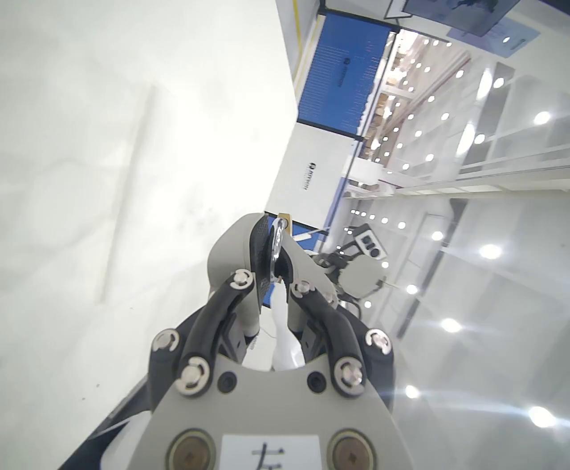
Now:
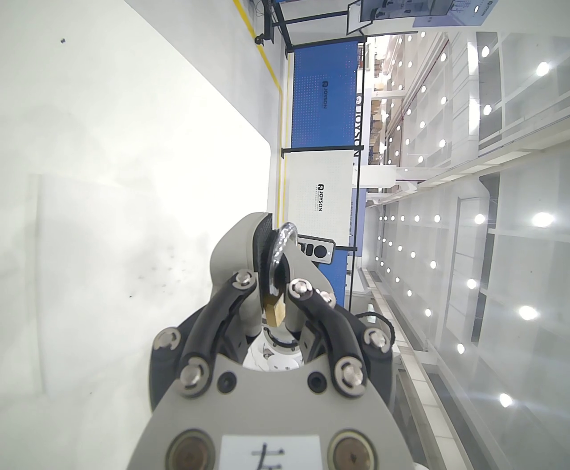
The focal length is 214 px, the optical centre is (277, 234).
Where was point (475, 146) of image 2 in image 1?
[457, 169]
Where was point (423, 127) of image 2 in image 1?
[418, 136]
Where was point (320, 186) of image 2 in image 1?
[312, 165]
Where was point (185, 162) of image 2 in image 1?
[245, 110]
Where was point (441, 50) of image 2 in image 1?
[460, 66]
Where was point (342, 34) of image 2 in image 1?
[379, 16]
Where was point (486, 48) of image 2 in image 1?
[501, 80]
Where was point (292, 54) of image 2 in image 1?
[323, 17]
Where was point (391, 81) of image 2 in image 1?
[404, 79]
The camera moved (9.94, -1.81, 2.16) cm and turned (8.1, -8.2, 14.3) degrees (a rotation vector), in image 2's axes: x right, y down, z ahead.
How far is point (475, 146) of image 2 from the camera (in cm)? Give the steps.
Match in image 1: (457, 169)
Lens distortion: too large to triangulate
Estimated depth ≈ 503.8 cm
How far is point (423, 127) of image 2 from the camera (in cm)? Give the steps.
Match in image 1: (418, 136)
Lens distortion: too large to triangulate
Estimated depth ≈ 643.9 cm
